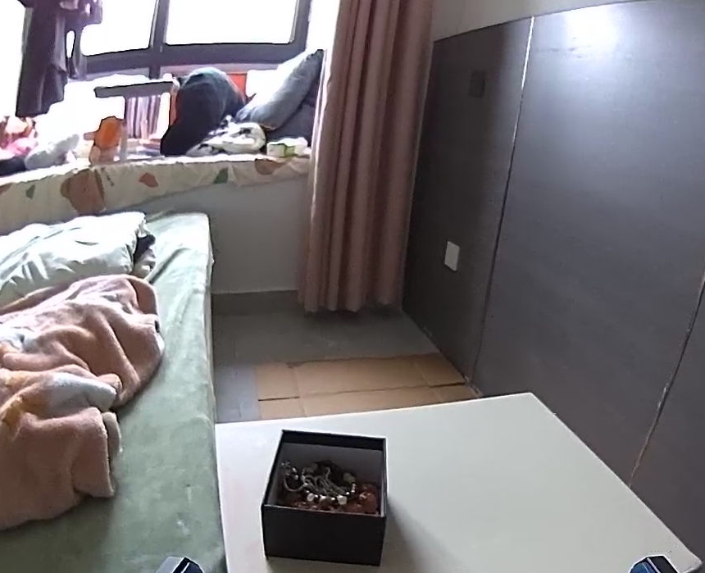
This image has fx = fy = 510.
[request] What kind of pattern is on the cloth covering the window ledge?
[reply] It is a pale cloth with scattered rounded shapes in brown, orange and green.
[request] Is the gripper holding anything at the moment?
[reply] No, nothing
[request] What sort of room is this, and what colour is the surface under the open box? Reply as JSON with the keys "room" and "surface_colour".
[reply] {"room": "bedroom", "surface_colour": "white"}
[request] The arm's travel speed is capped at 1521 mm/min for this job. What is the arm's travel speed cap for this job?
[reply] 1521 mm/min
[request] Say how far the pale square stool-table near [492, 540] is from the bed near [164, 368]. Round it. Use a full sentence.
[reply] The distance separating the pale square stool-table near [492, 540] and the bed near [164, 368] is roughly 50 cm.
